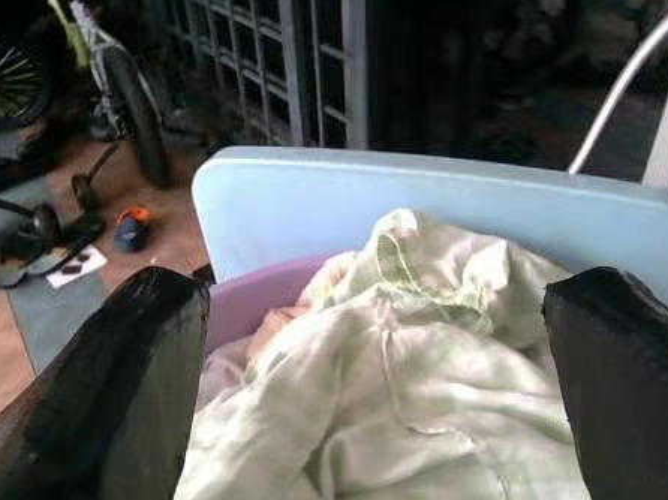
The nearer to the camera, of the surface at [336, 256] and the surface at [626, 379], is the surface at [626, 379].
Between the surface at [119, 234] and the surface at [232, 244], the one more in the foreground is the surface at [232, 244].
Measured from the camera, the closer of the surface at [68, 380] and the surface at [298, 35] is the surface at [68, 380].
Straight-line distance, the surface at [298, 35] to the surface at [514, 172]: eighty-five centimetres.
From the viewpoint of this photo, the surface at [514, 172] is forty-one centimetres away.
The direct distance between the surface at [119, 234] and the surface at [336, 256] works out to one hundred seventeen centimetres.
